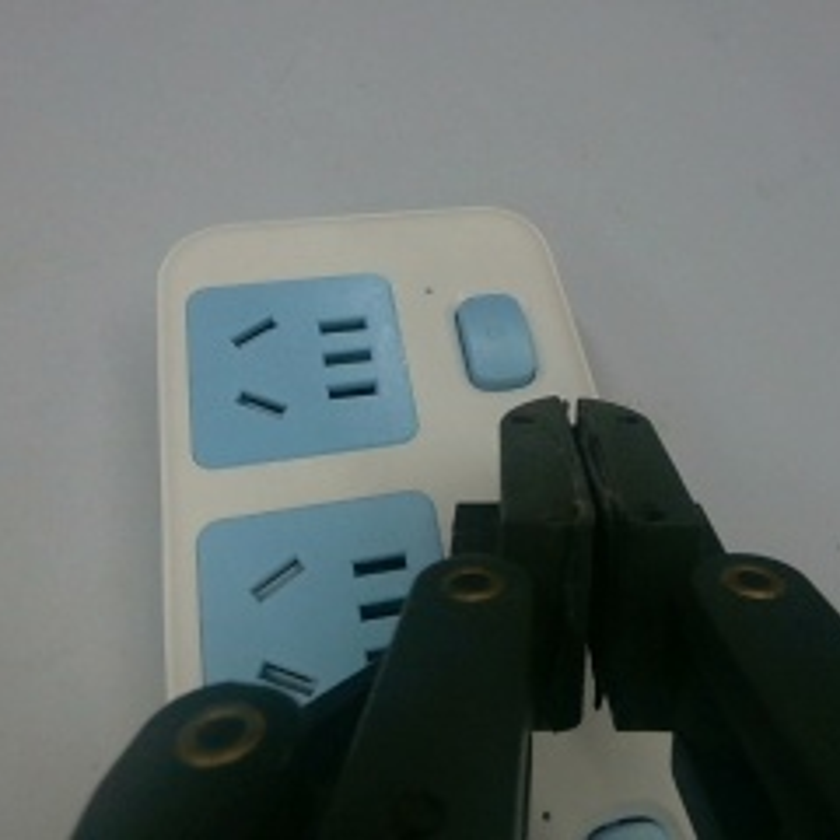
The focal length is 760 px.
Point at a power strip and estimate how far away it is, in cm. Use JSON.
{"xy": [362, 330], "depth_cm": 12.7}
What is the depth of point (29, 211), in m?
0.164
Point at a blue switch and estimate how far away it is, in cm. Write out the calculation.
Position in the image: (495, 341)
Endpoints: (462, 351), (530, 334)
Apparent span = √((530 − 462)² + (351 − 334)²) = 70 px
Real span ≈ 1.2 cm
Distance = focal length × real span ÷ apparent span = 760 × 1.2 ÷ 70 = 13.0 cm
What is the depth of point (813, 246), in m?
0.191
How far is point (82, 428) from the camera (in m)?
0.142
